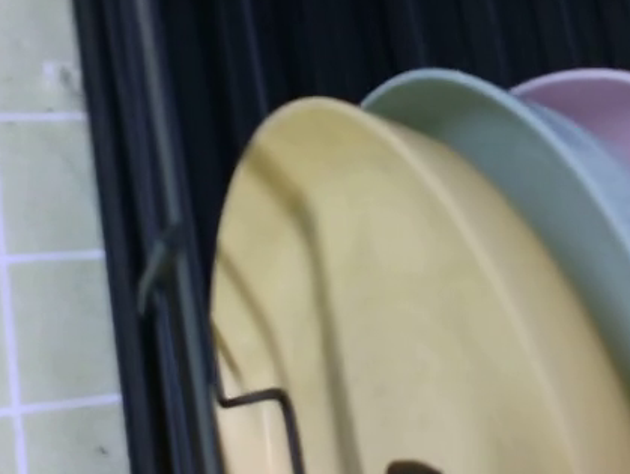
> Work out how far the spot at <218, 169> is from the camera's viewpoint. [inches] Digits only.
13.1
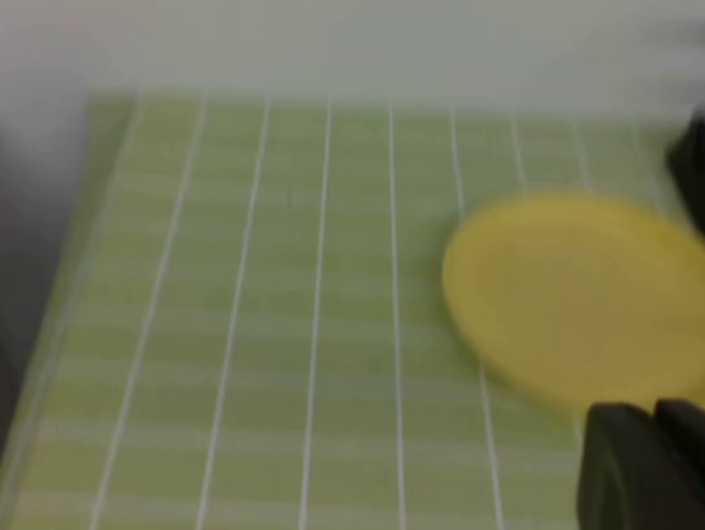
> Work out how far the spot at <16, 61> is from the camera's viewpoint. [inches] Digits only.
21.1
